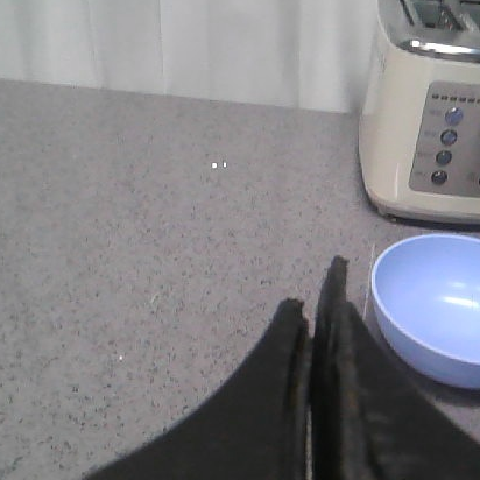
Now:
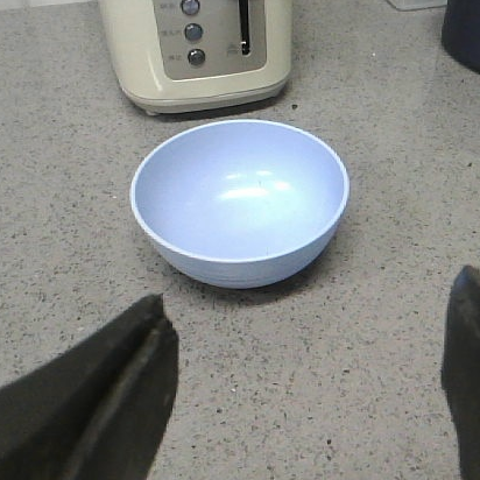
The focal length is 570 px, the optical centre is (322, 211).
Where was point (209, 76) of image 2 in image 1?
[444, 194]
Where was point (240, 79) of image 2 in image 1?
[469, 202]
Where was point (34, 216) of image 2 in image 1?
[279, 271]
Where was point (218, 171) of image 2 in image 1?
[438, 275]
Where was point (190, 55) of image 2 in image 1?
[434, 174]
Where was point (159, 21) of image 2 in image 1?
[418, 143]
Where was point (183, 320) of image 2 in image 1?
hidden
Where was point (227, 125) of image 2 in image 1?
[458, 238]
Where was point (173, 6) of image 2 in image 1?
[434, 134]
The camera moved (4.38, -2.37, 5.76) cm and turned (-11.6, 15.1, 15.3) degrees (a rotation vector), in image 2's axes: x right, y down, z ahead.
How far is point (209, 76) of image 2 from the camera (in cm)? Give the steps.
Match in image 1: (444, 194)
Lens distortion: small
With the camera's turn undone = (444, 194) rotated by (11.6, -15.1, -15.3) degrees = (270, 66)
Disparity in x = 270 - 209 = 61 px
Pixels from centre = 270 - 322 = -52 px
Depth = (focal length * move right - pixels from centre * move ahead) / disparity = (570 * 4.38 - (-52) * 5.76) / 61 = (2496.6 - (-299.52)) / 61 = 2796.12 / 61 = 45.8 cm
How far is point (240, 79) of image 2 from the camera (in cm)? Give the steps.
Match in image 1: (469, 202)
Lens distortion: small
With the camera's turn undone = (469, 202) rotated by (11.6, -15.1, -15.3) degrees = (296, 69)
Disparity in x = 296 - 240 = 56 px
Pixels from centre = 296 - 322 = -26 px
Depth = (focal length * move right - pixels from centre * move ahead) / disparity = (570 * 4.38 - (-26) * 5.76) / 56 = (2496.6 - (-149.76)) / 56 = 2646.36 / 56 = 47.3 cm
